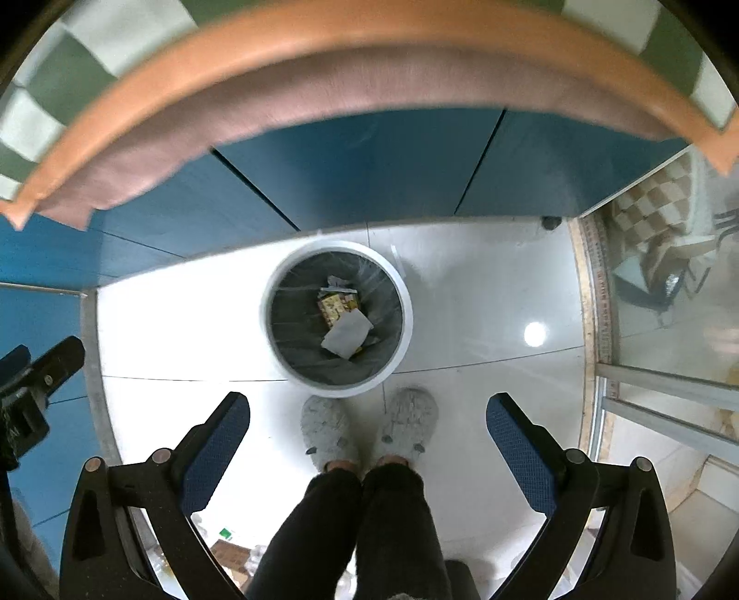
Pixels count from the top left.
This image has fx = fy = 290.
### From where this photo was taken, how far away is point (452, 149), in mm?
309 millimetres

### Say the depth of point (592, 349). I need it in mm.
643 millimetres

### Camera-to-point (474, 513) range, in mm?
661 millimetres

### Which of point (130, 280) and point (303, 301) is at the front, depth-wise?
point (303, 301)

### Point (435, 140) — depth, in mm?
290 millimetres

